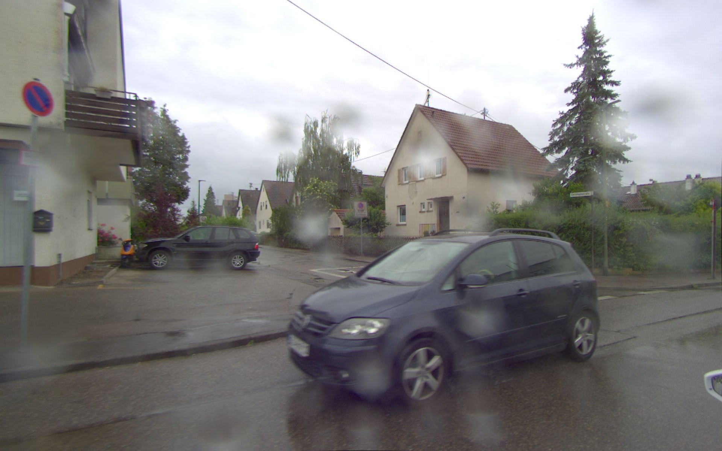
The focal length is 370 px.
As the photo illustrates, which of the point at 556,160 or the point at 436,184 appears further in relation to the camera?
the point at 436,184

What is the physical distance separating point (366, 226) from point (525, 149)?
13.0 m

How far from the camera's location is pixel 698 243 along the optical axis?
1750cm

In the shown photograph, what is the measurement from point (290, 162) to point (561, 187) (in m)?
24.9

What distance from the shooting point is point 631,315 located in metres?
7.05

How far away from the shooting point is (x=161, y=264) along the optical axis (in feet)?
45.0

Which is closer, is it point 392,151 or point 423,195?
point 423,195

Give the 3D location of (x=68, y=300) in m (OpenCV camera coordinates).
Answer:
(-5.64, 1.33, 7.06)

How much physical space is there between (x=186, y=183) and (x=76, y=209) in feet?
62.7

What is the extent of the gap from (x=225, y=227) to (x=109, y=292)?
863cm

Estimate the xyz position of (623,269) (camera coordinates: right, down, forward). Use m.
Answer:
(10.03, 1.53, 14.32)

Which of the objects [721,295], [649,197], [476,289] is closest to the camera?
[476,289]

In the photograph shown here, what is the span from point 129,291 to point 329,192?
88.4 ft

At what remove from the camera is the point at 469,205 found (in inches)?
867

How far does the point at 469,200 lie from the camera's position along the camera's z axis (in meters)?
22.1

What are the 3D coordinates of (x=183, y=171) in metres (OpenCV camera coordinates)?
(-14.72, -4.46, 30.21)

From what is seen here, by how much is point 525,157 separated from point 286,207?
24903 mm

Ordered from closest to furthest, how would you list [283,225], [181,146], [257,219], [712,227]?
[712,227]
[181,146]
[283,225]
[257,219]

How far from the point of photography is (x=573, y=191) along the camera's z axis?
14.2 meters

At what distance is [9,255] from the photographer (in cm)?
840

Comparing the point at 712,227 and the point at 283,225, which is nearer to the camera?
the point at 712,227

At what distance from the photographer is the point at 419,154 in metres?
25.5

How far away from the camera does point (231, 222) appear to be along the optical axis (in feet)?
57.1
